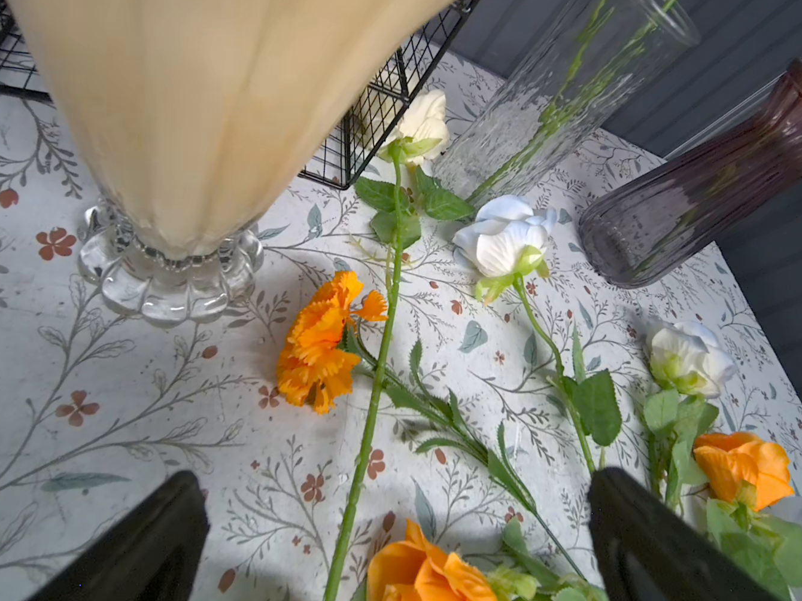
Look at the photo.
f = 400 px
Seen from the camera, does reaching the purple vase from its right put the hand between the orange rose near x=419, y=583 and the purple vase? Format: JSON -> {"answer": "no"}
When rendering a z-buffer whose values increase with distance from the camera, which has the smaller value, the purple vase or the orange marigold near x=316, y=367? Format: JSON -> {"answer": "the orange marigold"}
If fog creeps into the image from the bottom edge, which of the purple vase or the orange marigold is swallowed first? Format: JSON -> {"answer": "the orange marigold"}
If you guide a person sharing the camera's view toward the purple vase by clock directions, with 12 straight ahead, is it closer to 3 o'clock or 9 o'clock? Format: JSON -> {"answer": "3 o'clock"}
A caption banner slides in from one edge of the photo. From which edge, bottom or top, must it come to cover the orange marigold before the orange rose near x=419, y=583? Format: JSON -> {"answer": "top"}
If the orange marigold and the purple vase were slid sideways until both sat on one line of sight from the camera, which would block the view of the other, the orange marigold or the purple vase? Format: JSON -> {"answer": "the orange marigold"}
